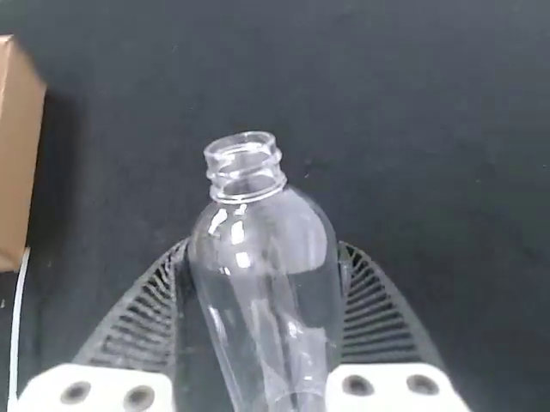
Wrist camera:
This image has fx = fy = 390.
depth of the spot at pixel column 471, row 387: 21.1 centimetres.
farther from lens, the spot at pixel column 31, row 234 or the spot at pixel column 526, row 85: The spot at pixel column 526, row 85.
range the spot at pixel column 121, row 111 to the spot at pixel column 471, row 387: 29.4 centimetres.
